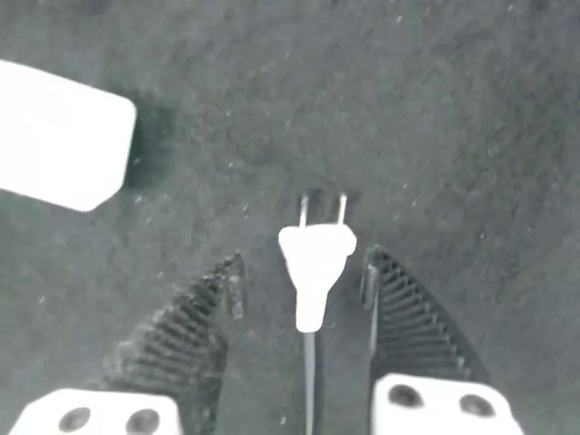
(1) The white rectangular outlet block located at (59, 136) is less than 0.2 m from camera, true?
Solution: Yes.
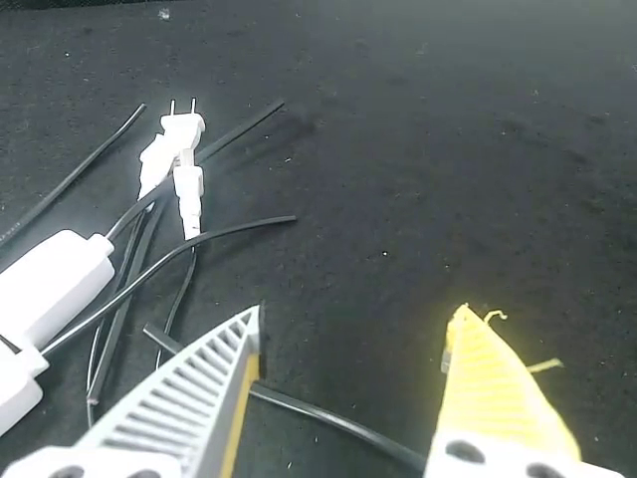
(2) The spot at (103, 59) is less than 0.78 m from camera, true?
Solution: Yes.
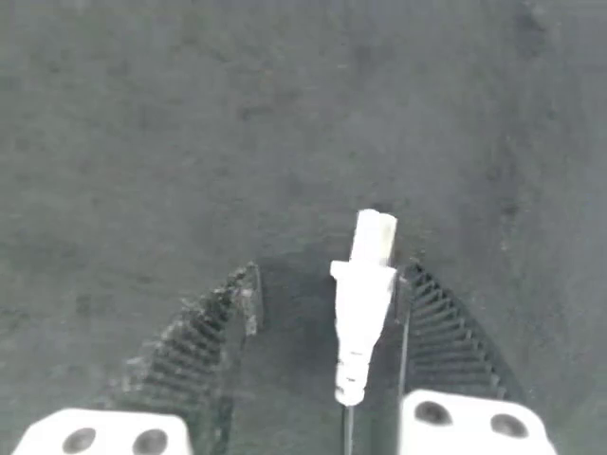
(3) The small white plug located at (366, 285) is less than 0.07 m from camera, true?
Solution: No.
